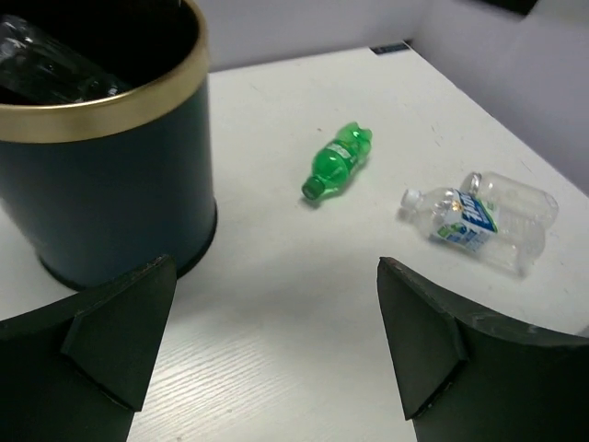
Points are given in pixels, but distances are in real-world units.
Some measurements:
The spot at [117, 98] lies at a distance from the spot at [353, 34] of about 0.729 metres.
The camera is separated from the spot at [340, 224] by 0.538 metres.
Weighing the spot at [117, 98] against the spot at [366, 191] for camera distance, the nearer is the spot at [117, 98].
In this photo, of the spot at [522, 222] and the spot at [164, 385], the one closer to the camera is the spot at [164, 385].
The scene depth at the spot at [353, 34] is 0.820 metres.
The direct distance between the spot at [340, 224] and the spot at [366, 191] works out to 0.084 metres.
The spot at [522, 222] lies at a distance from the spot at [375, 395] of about 0.332 metres.
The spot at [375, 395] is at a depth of 0.405 metres.
